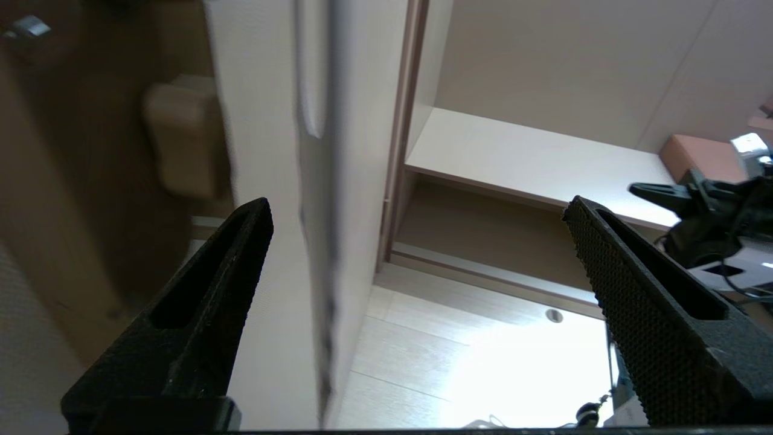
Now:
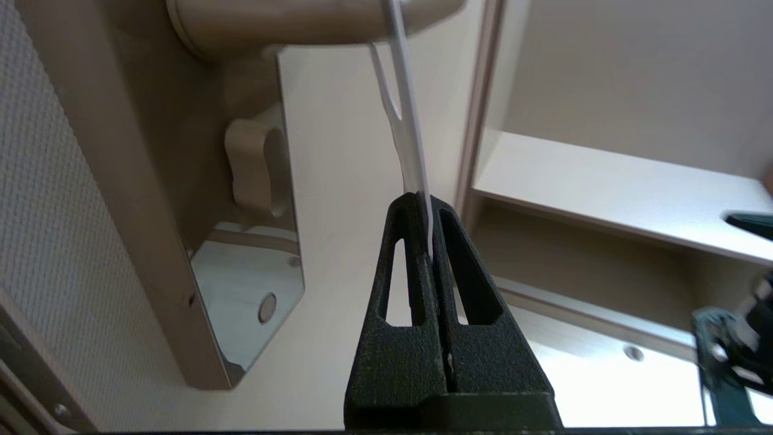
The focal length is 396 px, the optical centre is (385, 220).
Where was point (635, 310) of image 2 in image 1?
[554, 276]
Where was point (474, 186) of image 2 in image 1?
[406, 162]
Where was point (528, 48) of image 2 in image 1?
[455, 22]
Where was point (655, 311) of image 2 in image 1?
[571, 276]
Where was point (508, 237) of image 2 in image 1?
[439, 212]
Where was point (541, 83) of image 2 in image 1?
[468, 58]
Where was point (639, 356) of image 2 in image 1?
[559, 318]
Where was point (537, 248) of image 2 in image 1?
[467, 221]
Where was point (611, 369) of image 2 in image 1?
[534, 331]
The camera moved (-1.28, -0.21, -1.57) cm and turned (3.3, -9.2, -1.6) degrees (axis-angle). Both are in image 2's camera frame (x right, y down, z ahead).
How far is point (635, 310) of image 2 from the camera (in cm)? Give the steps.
In image 1: (554, 276)
Lens distortion: small
Without the rotation = (554, 276) rotated by (-3.3, 9.2, 1.6) degrees = (636, 312)
Shift in y = 312 − 310 = 2 px, too small to triangulate
Estimated depth ≈ 124.5 cm
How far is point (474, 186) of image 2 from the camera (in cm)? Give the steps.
In image 1: (406, 162)
Lens distortion: small
Without the rotation = (406, 162) rotated by (-3.3, 9.2, 1.6) degrees = (472, 186)
Shift in x = 472 − 474 = -2 px, too small to triangulate
Estimated depth ≈ 114.8 cm
